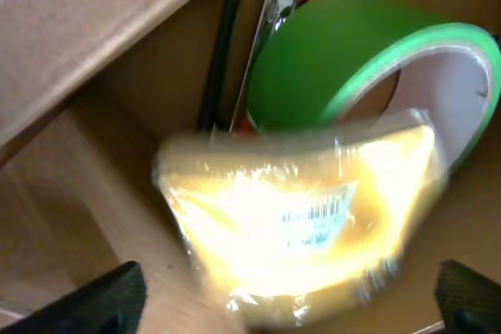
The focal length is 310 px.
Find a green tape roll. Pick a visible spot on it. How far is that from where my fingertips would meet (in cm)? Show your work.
Where the fingertips would meet: pixel (292, 277), depth ≈ 9.5 cm
Green tape roll: pixel (346, 41), depth ≈ 9.1 cm
Forward = object depth − fingertip depth = 9.1 − 9.5 = -0.4 cm
Right of the fingertips ≈ 1.6 cm
Down from the fingertips ≈ -7.2 cm
Total distance = √(forward² + right² + down²) = √((-0.4)² + 1.6² + (-7.2)²) = 7.4 cm
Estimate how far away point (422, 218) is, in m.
0.147
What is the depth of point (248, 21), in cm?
12.7
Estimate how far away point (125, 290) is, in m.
0.083
